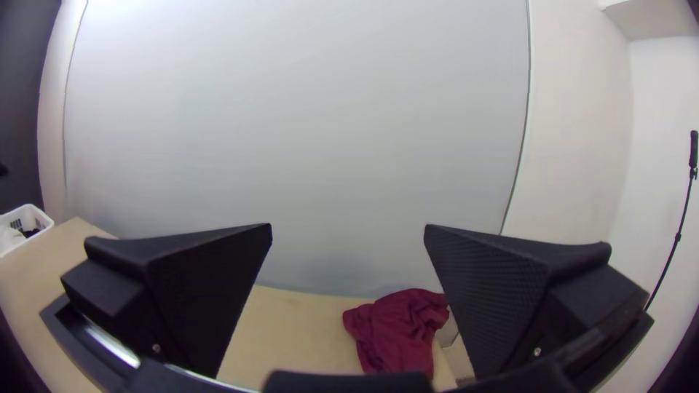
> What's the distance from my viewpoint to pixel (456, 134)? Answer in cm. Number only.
63.1
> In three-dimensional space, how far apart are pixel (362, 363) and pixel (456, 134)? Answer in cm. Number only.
58.8
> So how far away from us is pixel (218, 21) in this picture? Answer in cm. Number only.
53.9
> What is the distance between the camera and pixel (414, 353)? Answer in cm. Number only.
33.2
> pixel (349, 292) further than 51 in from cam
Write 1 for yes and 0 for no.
0
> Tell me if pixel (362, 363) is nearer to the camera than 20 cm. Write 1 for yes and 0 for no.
0
